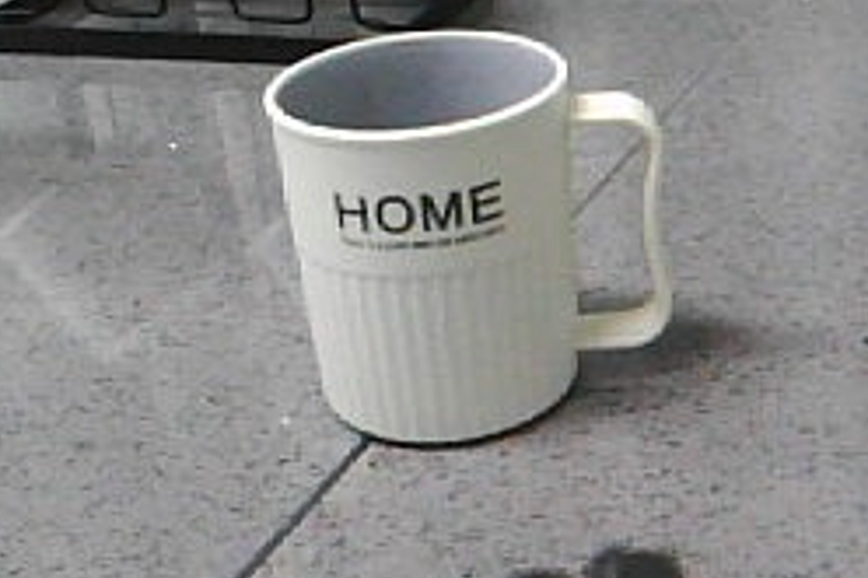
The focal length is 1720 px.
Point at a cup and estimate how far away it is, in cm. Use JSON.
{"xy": [421, 141], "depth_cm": 43.7}
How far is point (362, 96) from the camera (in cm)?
50.0
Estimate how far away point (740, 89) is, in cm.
71.2
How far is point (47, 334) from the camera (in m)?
0.561
